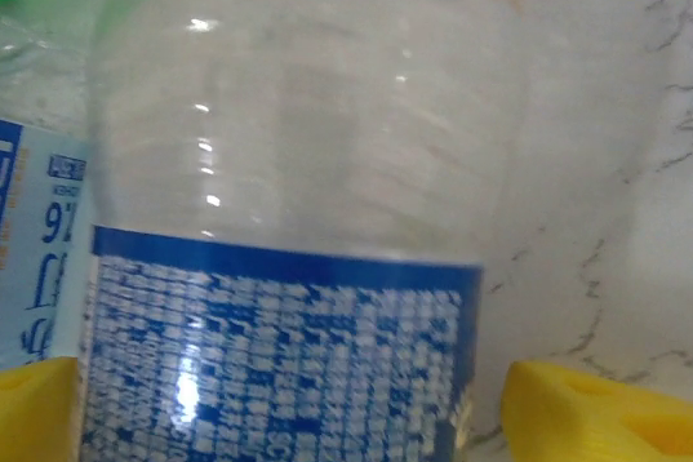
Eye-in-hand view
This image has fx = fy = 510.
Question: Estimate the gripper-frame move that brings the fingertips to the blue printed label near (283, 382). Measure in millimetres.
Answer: It's 2 millimeters left, 25 millimeters up and 24 millimeters back.

